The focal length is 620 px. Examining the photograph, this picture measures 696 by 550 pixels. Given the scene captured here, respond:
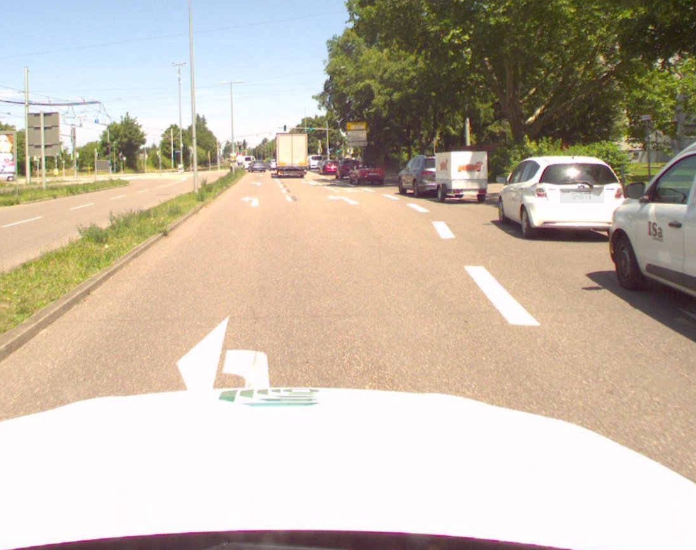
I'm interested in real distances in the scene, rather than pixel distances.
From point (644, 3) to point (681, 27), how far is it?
89.1 inches

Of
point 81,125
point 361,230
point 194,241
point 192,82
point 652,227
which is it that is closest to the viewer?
point 652,227

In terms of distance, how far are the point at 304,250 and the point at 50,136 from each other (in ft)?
89.6

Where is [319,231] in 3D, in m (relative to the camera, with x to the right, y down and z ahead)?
(-0.66, -0.92, 13.07)

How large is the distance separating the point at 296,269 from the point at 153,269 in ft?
6.53

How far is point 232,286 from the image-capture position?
294 inches

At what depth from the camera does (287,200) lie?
22972 mm

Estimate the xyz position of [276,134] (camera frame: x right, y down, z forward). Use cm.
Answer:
(-600, -1138, 4976)

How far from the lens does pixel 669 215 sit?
639 centimetres

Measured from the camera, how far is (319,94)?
66.2 m

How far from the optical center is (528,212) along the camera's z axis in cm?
1170

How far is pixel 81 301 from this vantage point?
6658mm

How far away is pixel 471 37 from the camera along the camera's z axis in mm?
30128

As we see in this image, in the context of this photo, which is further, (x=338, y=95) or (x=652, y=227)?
(x=338, y=95)

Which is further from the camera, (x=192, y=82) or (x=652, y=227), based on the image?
(x=192, y=82)

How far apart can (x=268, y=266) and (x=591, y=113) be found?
44092 millimetres

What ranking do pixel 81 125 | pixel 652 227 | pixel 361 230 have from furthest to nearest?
pixel 81 125, pixel 361 230, pixel 652 227

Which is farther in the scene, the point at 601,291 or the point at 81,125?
the point at 81,125

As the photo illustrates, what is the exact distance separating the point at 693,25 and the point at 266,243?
15.0 m

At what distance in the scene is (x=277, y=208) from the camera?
19.3 metres

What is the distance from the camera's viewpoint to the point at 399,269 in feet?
28.3

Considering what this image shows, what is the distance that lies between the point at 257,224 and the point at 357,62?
51772mm

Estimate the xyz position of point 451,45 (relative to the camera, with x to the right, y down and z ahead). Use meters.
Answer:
(5.86, -12.94, 34.93)
